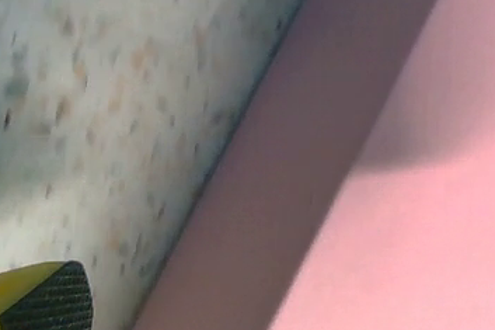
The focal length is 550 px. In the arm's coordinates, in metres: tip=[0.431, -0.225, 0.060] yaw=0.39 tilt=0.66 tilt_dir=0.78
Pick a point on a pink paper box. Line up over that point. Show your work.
Pink paper box: at (442, 138)
Where the gripper would land: (282, 263)
Gap right in the image ≈ 0.033 m
Gap up in the image ≈ 0.021 m
Image right, in the arm's axes = (cos(yaw), sin(yaw)) = (cos(0.39), sin(0.39)) = (0.925, 0.380)
Image up, in the arm's axes = (-sin(yaw), cos(yaw)) = (-0.380, 0.925)
Move = gap right * image right + gap up * image up = 0.033 * (0.925, 0.380) + 0.021 * (-0.380, 0.925) = (0.023, 0.032) m
Goal = tip + move = (0.431, -0.225) + (0.023, 0.032) = (0.454, -0.193) m
Distance to move = sqrt(0.023^2 + 0.032^2) = 0.039 m
Lined up to begin with (within 0.02 m)? 0.039 >= 0.02, so no
